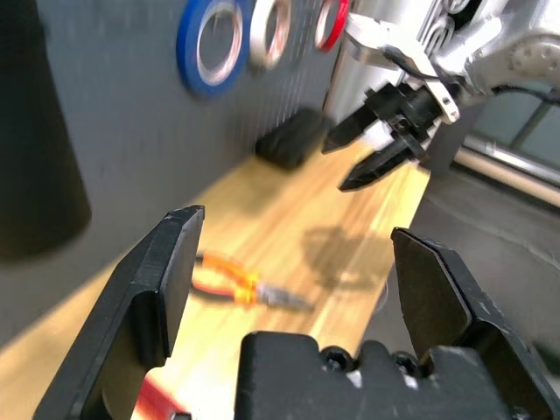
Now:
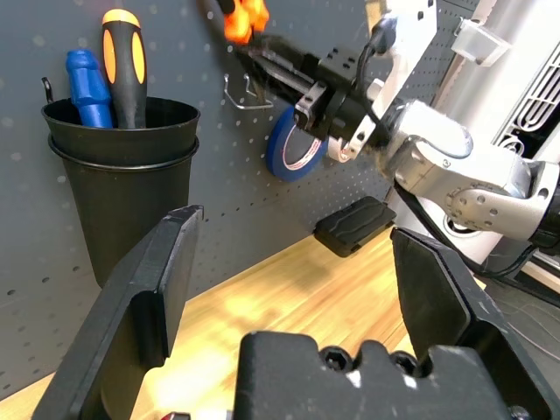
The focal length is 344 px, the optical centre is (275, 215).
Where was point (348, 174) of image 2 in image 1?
[279, 84]
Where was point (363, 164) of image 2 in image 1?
[294, 69]
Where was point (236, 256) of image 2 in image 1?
[172, 194]
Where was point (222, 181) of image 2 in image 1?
[129, 107]
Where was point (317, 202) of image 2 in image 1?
[250, 120]
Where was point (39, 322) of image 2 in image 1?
out of view
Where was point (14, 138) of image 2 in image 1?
out of view
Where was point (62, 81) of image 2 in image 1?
out of view
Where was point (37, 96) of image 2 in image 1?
out of view
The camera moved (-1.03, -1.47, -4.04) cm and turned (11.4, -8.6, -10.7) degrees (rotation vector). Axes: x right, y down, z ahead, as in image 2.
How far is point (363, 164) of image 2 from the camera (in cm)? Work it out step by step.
Same point in image 1: (294, 69)
Lens distortion: small
Corrected for the turn = (294, 69) rotated by (-11.4, 8.6, 10.7) degrees = (364, 152)
Shift in y = 152 - 164 = -12 px
Pixels from centre = 152 - 215 = -63 px
Depth = (focal length * move down - pixels from centre * move ahead) / shift = (344 * (-1.47) - (-63) * (-4.04)) / (-12) = (-505.68 - 254.52) / (-12) = -760.2 / (-12) = 63.4 cm
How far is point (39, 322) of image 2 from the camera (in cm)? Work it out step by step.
Same point in image 1: out of view, so can't triangulate
Depth by eye: about 29.6 cm
